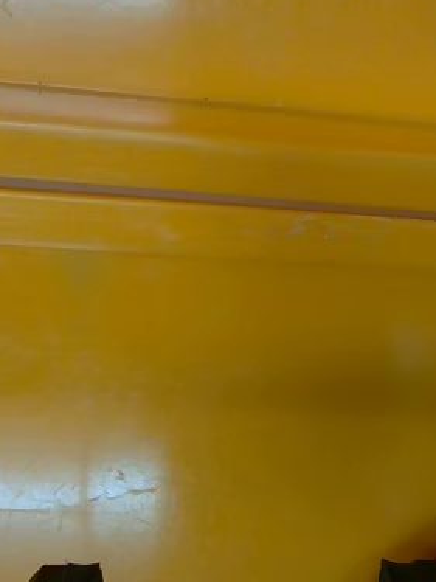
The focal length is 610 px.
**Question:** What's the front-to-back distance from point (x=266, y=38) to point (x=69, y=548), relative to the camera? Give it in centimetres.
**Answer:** Something like 6.9 centimeters.

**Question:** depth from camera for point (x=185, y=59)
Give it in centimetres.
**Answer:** 20.8 centimeters.

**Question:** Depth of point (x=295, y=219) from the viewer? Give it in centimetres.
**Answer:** Estimated at 16.3 centimeters.

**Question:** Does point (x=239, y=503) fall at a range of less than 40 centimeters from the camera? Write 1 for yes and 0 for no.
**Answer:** 1

